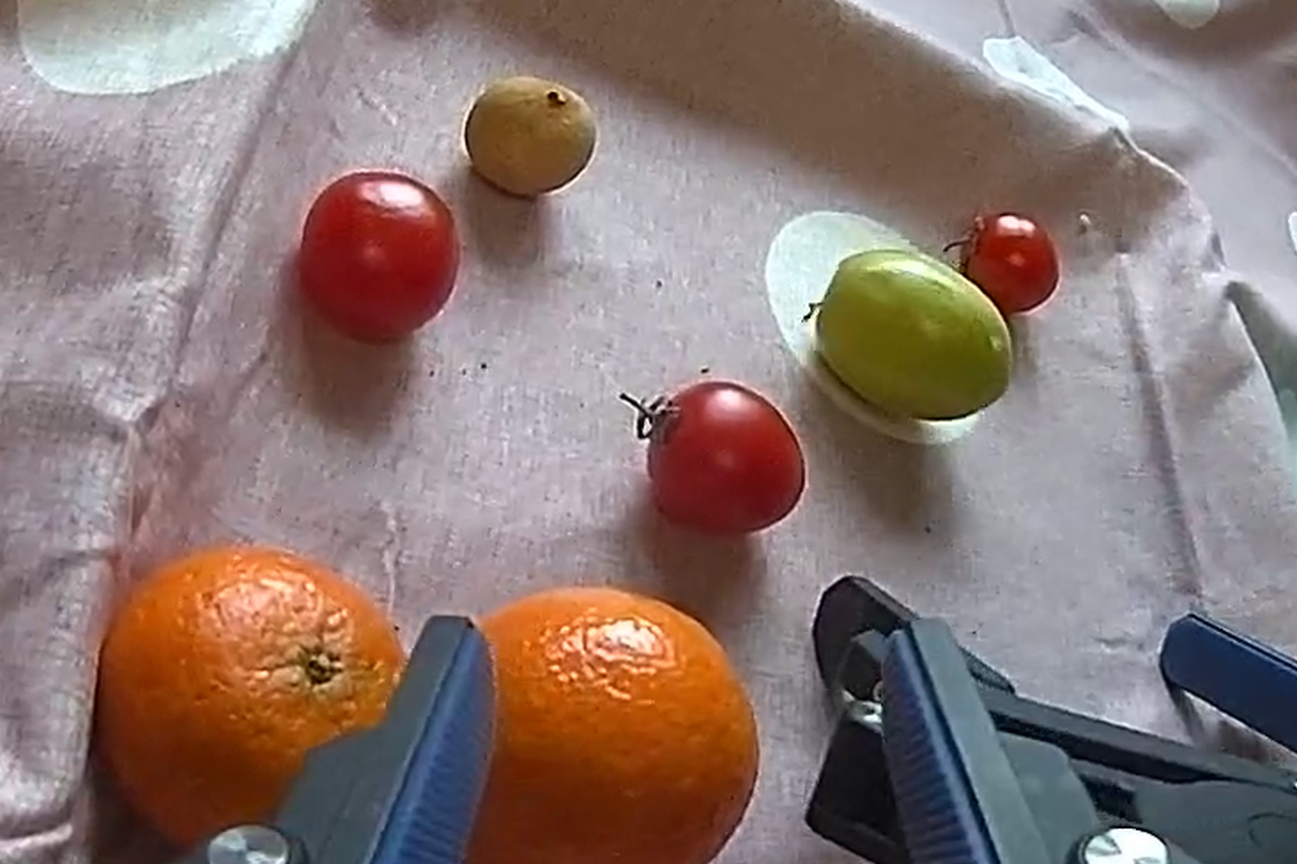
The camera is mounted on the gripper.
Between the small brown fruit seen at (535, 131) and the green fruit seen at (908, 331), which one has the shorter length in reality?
small brown fruit
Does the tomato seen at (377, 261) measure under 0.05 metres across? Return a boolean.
true
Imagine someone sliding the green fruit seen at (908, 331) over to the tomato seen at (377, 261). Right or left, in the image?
left
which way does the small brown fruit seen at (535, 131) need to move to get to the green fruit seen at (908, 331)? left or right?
right
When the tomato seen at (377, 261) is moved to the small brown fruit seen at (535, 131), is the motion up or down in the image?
up
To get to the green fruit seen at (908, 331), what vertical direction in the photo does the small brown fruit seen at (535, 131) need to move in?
down
